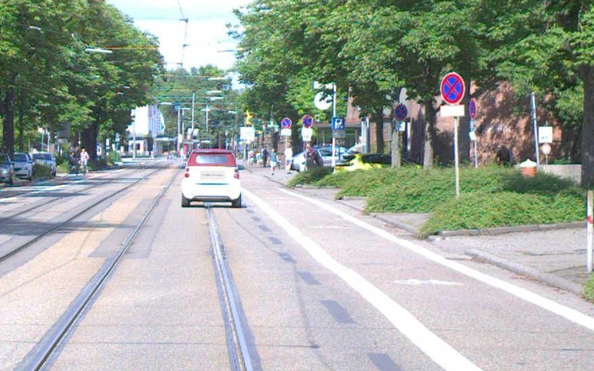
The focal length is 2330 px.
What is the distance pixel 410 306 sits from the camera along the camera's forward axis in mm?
22682

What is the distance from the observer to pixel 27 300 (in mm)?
22858

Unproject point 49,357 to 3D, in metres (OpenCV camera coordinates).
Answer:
(-1.80, 1.24, 16.82)

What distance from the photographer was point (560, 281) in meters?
28.7

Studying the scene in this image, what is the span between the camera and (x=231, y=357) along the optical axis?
16893 mm

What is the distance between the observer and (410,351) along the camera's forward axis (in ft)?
59.0

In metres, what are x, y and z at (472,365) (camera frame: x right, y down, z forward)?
(1.25, 1.29, 16.81)

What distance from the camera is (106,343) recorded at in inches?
711

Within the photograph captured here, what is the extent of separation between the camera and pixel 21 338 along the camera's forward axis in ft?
60.3

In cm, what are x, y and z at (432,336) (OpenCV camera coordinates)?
(113, 125, 1941)

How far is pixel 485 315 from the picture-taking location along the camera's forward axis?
2194 cm

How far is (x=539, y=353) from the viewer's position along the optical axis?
18046 mm
